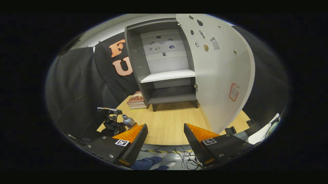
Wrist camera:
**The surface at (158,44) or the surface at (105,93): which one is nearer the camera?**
the surface at (158,44)

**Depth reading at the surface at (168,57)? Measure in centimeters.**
80 cm

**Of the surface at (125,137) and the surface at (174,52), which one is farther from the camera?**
the surface at (174,52)

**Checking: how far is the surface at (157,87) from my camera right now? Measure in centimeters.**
100 cm

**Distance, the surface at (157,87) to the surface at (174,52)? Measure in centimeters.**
51 cm

